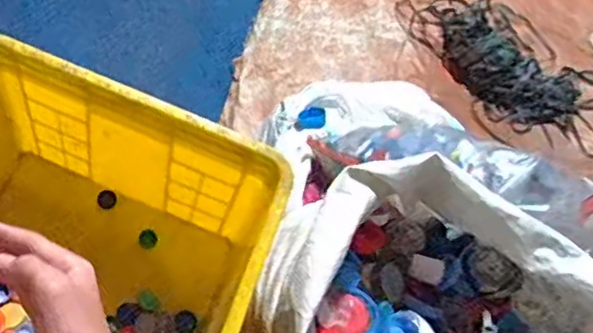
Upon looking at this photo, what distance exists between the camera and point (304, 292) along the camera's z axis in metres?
0.644

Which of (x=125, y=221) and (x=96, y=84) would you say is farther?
(x=125, y=221)

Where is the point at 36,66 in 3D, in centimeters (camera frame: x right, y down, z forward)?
(-31.7, -12.2, 70.8)

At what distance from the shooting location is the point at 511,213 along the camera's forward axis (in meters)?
0.752

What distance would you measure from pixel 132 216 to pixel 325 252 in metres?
0.418

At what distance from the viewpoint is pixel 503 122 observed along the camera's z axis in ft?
6.780

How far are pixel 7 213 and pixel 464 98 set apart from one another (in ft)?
5.148

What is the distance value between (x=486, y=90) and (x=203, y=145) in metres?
1.513

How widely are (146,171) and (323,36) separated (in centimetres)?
139.3

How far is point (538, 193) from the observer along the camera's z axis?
101.8cm

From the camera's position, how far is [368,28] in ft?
7.166

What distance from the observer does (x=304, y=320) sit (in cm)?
63.0

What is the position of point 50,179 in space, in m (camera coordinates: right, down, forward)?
(-0.403, 0.022, 0.961)

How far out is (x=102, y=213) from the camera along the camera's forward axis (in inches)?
38.51

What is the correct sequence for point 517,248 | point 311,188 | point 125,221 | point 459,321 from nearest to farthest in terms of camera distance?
point 517,248
point 459,321
point 125,221
point 311,188

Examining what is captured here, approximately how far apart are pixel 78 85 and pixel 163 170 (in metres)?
0.185

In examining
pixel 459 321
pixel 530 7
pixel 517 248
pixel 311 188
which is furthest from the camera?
pixel 530 7

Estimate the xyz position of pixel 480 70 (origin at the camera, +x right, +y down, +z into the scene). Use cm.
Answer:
(55.2, -30.3, 206.6)

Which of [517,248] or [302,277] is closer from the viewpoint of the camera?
[302,277]

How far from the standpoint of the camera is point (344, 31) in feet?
7.106

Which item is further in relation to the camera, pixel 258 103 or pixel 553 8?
pixel 553 8

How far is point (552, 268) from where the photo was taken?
762 millimetres

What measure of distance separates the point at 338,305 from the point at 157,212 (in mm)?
366
